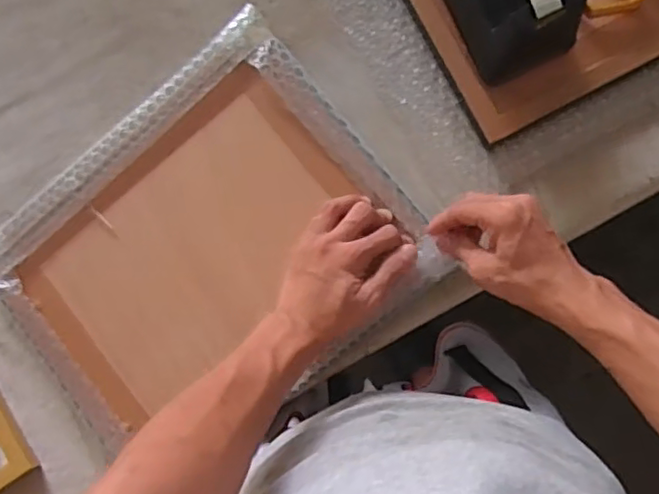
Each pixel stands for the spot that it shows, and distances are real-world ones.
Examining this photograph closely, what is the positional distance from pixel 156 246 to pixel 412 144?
254mm

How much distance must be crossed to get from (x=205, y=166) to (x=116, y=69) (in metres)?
0.14

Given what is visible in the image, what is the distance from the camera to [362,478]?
1.105 feet

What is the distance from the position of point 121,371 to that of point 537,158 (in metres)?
0.42

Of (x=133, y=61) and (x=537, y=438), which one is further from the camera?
(x=133, y=61)

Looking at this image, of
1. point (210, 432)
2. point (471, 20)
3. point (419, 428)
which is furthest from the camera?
point (471, 20)

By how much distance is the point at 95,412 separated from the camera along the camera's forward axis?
556 millimetres

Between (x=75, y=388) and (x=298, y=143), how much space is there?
0.31 metres

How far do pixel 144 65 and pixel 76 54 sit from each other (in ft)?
0.25

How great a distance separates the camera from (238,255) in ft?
1.86

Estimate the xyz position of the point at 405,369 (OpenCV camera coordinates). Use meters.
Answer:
(0.152, 0.247, 1.235)

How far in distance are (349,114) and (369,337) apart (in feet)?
0.67

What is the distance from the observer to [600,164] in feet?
1.82

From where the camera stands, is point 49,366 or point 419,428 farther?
point 49,366

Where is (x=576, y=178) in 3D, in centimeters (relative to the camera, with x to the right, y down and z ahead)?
(21.4, -5.9, 55.8)

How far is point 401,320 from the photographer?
1.841 ft

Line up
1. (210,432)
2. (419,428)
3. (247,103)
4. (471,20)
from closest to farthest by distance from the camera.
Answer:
1. (210,432)
2. (419,428)
3. (471,20)
4. (247,103)

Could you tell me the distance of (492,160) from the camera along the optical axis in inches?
22.19

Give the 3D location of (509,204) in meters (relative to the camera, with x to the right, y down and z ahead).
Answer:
(0.132, -0.031, 0.466)

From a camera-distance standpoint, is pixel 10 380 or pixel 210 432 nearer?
pixel 210 432

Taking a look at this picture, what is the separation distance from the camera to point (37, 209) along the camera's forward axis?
0.58 meters

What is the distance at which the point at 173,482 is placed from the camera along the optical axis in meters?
0.32

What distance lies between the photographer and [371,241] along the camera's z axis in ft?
1.65
